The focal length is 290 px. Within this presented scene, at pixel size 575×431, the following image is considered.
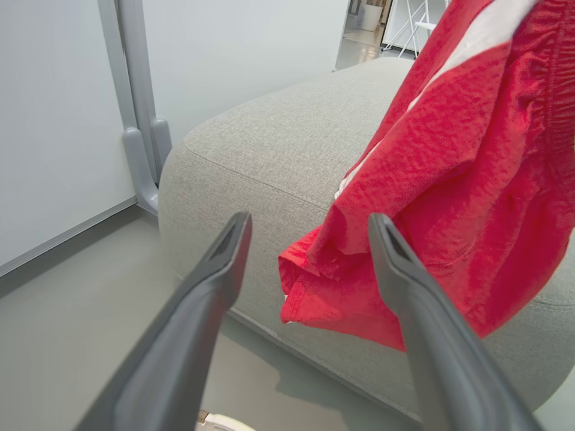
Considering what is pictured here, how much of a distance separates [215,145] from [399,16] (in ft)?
11.226

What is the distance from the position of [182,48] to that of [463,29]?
621mm

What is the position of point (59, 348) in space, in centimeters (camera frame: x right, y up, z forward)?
(-36.6, -21.5, 47.5)

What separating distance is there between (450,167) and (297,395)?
443mm

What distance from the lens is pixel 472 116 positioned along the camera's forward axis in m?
0.149

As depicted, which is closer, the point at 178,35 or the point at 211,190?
the point at 211,190

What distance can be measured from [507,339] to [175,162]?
0.419 metres

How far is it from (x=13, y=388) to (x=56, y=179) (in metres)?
0.328

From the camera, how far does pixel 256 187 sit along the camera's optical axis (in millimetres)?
337

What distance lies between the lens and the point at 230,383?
468 millimetres

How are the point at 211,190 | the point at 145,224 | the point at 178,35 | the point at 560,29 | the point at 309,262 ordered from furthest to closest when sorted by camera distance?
the point at 145,224, the point at 178,35, the point at 211,190, the point at 309,262, the point at 560,29

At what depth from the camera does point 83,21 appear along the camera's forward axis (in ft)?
1.463

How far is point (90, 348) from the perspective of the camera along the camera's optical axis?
0.483 meters

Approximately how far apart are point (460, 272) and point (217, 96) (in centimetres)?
73.7

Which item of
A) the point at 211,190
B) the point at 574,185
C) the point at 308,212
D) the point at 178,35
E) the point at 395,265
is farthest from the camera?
the point at 178,35

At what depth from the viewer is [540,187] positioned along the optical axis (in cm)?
16.9

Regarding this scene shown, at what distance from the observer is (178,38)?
0.600m

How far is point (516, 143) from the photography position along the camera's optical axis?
148 millimetres

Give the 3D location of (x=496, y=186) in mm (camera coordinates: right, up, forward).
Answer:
(120, 17, 159)

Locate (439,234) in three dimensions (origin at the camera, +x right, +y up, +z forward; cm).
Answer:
(9.7, -1.2, 18.2)

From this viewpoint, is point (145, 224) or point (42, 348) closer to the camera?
point (42, 348)

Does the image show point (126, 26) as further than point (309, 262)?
Yes

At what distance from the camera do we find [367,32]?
11.768ft
